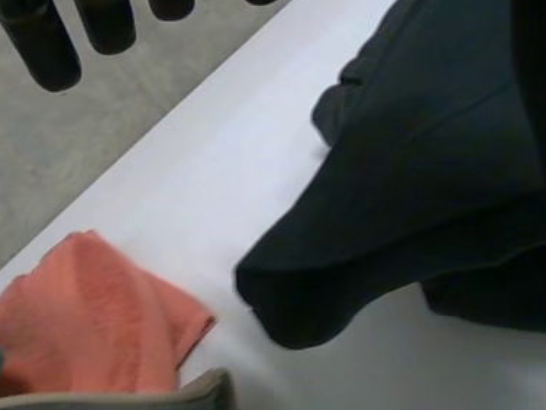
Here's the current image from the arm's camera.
farther item, the spot at pixel (290, 154) vs the spot at pixel (167, 168): The spot at pixel (167, 168)
farther item, the spot at pixel (139, 80) vs the spot at pixel (112, 397): The spot at pixel (139, 80)
farther item, the spot at pixel (410, 348) vs the spot at pixel (343, 29): The spot at pixel (343, 29)
